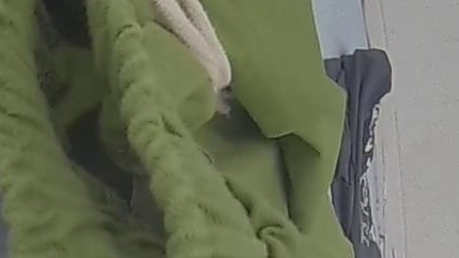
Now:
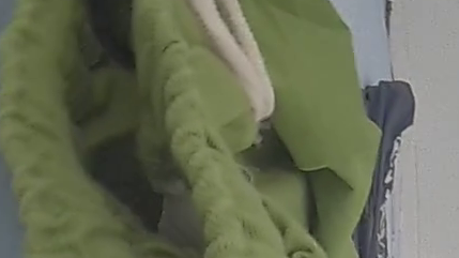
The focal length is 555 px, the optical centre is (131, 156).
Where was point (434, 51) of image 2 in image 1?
[409, 19]
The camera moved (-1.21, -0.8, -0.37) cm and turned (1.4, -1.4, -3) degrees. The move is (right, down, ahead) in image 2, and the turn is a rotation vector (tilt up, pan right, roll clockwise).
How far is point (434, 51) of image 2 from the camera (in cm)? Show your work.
Match in image 1: (409, 19)
Lens distortion: too large to triangulate
Depth ≈ 106.4 cm
